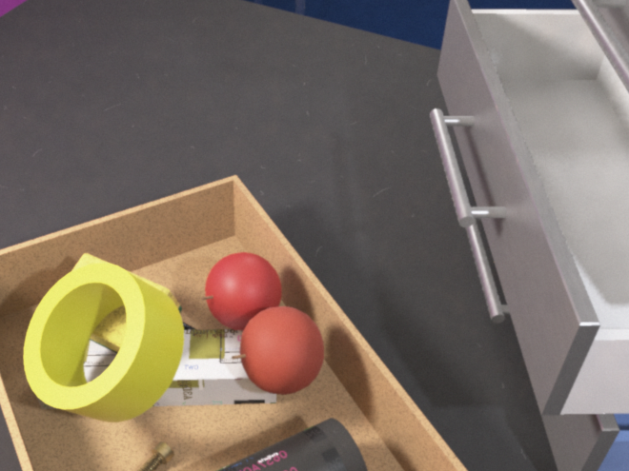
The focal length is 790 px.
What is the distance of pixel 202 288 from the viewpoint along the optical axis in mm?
736

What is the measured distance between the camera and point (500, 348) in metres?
0.705

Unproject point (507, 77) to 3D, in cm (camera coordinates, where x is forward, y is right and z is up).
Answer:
(79.5, 19.3, 15.8)

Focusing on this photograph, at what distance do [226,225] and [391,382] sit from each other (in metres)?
0.269

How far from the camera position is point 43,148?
2.900 ft

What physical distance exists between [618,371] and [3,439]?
455 mm

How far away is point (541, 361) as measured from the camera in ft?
1.662

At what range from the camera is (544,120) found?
748 mm

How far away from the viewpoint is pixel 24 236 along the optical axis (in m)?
0.780

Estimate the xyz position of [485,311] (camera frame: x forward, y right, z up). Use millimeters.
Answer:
(736, 158, -71)

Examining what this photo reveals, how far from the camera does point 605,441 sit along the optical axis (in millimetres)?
533

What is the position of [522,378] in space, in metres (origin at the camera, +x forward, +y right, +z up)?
(0.682, 0.178, -0.123)

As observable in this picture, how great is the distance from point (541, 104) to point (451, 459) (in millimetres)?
383

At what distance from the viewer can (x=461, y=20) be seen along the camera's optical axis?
2.305 ft

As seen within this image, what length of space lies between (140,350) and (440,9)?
2.526m

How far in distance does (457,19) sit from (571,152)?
0.157 meters

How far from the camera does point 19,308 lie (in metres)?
0.704

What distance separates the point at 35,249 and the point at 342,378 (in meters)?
0.285
